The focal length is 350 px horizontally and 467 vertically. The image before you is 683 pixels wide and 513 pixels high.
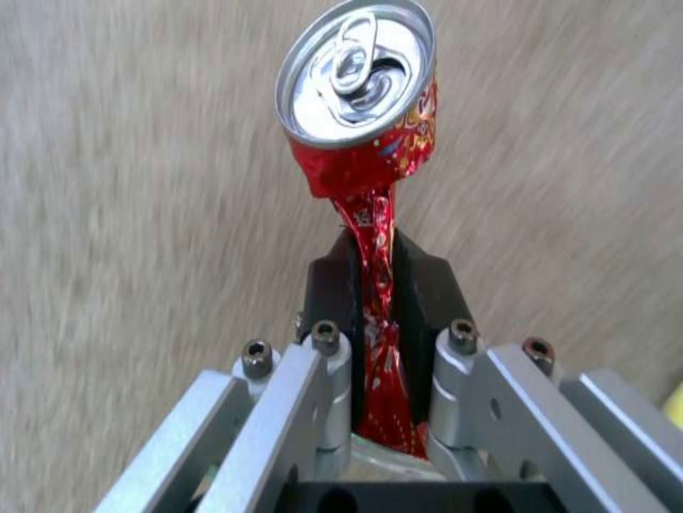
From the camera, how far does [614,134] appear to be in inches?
6.26

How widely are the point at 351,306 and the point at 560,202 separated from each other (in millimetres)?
120

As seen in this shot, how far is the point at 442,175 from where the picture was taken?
16.2 cm

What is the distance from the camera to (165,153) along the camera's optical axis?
17.5 centimetres

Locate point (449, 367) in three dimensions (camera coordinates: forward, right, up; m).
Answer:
(0.083, 0.027, -0.020)

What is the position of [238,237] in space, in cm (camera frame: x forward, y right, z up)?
(16.5, -4.9, 0.8)

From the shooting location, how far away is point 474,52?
0.561 ft

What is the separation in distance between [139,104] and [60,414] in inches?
4.77

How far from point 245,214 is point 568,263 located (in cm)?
15.2

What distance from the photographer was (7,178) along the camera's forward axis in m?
0.179

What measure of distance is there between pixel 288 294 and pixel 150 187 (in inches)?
3.31

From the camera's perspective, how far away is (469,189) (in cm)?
16.0

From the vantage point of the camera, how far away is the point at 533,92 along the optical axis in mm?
165

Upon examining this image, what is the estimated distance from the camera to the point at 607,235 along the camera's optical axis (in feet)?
0.499
